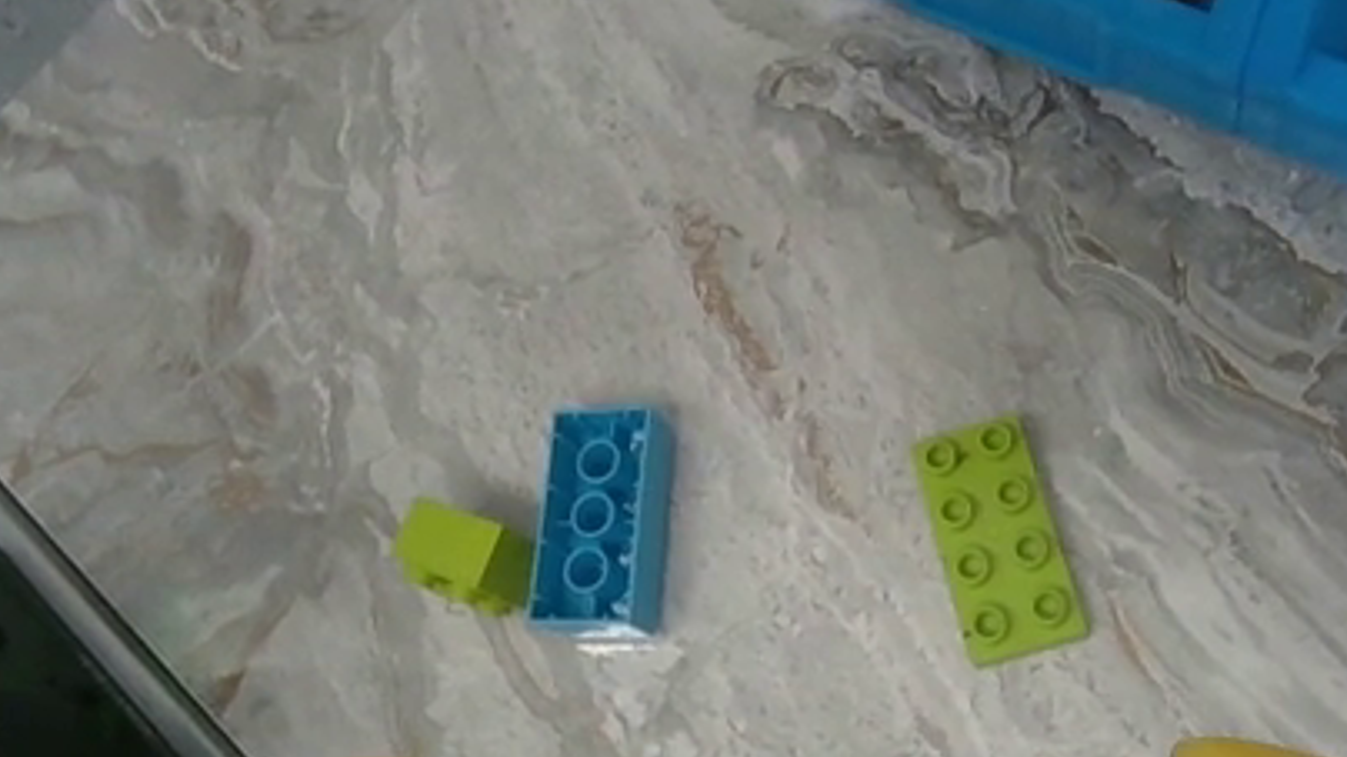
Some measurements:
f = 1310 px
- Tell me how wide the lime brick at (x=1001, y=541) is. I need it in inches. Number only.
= 1.2
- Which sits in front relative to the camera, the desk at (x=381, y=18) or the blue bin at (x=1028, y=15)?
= blue bin
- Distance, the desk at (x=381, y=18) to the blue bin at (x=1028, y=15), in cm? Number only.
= 26.6
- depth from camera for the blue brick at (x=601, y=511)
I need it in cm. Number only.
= 38.1
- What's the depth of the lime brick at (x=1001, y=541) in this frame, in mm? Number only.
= 350
